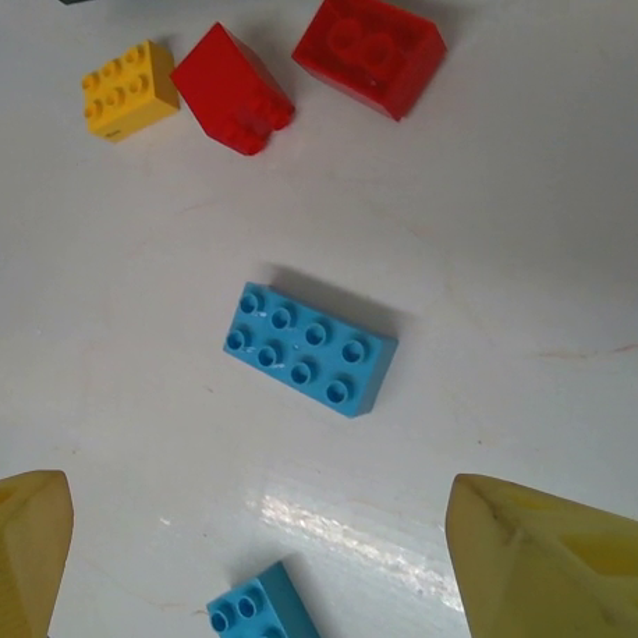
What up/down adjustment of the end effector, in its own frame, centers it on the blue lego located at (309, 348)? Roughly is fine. The TCP, moving up or down in gripper coordinates to center on the blue lego located at (309, 348), needs to go 4 cm down.
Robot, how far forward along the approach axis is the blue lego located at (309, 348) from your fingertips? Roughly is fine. Roughly 11 cm ahead of the tips.
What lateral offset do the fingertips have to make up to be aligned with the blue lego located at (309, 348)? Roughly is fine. For the blue lego located at (309, 348): 2 cm right.
